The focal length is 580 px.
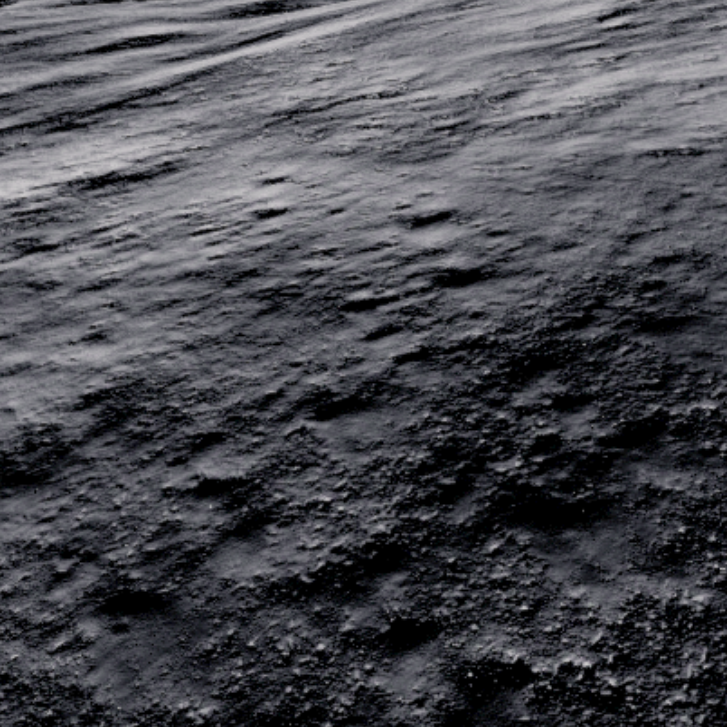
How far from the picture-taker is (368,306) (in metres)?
12.4

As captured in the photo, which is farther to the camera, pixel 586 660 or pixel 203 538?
pixel 203 538

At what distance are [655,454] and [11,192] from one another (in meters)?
30.2

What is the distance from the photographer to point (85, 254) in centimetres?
1919

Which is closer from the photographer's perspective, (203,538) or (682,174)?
(203,538)

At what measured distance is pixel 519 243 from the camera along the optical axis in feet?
41.3

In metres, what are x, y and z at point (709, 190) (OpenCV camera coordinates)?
(7.71, -3.85, 11.95)

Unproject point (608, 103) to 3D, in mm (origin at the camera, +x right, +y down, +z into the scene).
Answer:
(7851, -8316, 17451)

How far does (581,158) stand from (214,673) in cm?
1420

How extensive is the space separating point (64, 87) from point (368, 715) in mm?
57587

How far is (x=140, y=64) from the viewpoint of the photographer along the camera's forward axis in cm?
5638

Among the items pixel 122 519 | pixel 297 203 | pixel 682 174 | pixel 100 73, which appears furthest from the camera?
pixel 100 73

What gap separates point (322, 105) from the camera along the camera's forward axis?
2718 centimetres

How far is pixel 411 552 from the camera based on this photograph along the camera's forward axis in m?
7.79

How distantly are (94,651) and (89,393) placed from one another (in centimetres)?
584

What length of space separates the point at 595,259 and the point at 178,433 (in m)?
8.70

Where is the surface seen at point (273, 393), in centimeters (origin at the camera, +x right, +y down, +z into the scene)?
(-160, 53, 1097)

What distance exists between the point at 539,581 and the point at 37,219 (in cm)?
2372

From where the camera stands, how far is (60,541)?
958 centimetres

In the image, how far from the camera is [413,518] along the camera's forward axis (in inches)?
321

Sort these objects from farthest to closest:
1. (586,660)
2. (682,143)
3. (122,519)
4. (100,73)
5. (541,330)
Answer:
(100,73)
(682,143)
(541,330)
(122,519)
(586,660)

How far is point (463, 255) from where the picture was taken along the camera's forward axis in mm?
12853
